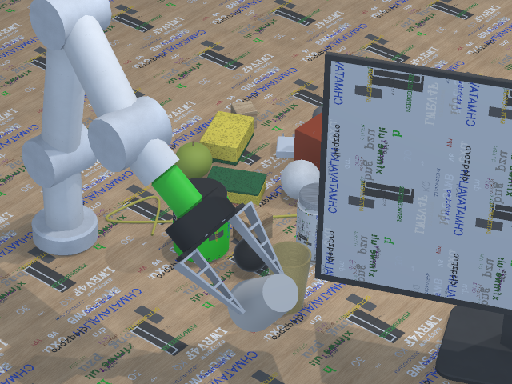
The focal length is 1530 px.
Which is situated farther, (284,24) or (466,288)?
(284,24)

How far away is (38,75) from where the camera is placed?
2.85 m

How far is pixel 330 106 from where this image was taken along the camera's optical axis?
2.07 meters

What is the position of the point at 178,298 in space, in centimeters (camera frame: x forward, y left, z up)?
(231.7, 11.8, -16.1)

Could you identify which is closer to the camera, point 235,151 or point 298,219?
point 298,219

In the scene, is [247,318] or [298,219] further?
[298,219]

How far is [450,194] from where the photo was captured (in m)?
2.09

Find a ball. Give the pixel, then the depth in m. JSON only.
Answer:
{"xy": [247, 257], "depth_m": 2.337}

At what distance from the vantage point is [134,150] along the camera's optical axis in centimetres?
206.2

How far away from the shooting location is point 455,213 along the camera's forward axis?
2108 mm

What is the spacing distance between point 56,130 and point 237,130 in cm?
44.6

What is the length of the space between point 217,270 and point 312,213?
175mm

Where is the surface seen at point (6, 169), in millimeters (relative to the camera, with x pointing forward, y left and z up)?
(2596, 424, 39)

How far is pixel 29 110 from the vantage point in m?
2.75

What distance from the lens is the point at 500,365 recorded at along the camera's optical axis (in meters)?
2.19

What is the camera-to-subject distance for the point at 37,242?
240.4 cm

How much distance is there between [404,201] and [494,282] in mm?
177

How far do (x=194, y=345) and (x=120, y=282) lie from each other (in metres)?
0.19
